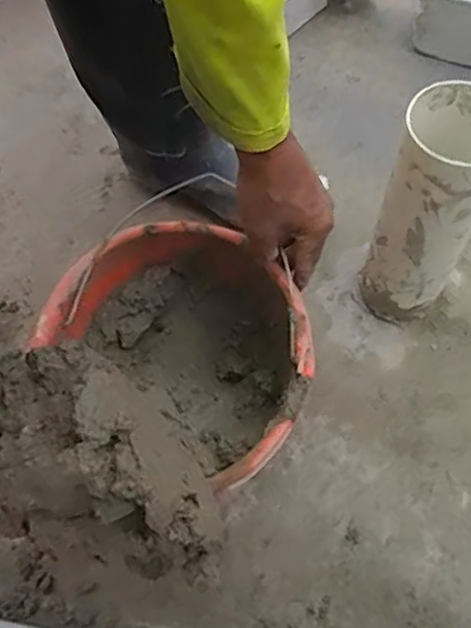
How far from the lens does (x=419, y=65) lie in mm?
906

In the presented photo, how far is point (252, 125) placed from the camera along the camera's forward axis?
443 mm

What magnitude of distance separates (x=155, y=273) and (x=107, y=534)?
34.5 cm

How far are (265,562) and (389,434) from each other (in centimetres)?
17.6

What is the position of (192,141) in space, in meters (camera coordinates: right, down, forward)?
(-0.047, -0.191, 0.731)

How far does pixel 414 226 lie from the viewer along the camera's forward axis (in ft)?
1.851

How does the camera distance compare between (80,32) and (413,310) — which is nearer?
(80,32)

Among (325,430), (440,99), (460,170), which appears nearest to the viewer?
(460,170)

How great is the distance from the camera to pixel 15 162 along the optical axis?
0.876 meters

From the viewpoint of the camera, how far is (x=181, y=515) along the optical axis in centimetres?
31.3

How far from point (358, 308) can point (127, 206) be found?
0.311m

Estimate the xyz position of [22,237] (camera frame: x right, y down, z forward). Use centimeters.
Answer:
(-25.8, -9.2, 81.3)

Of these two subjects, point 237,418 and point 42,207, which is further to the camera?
point 42,207

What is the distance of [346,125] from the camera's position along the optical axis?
35.11 inches

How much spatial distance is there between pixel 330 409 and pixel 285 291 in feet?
0.557

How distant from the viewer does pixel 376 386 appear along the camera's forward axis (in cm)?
68.5

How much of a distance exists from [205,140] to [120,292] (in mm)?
220

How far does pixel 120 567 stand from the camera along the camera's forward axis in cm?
61.5

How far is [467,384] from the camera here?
26.44 inches

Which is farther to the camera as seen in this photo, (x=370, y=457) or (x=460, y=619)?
(x=370, y=457)

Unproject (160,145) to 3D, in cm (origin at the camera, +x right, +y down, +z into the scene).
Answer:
(-7.9, -17.9, 70.6)

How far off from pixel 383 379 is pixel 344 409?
5.5 cm

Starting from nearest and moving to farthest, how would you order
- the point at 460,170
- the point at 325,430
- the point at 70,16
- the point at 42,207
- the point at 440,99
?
the point at 460,170 → the point at 440,99 → the point at 70,16 → the point at 325,430 → the point at 42,207
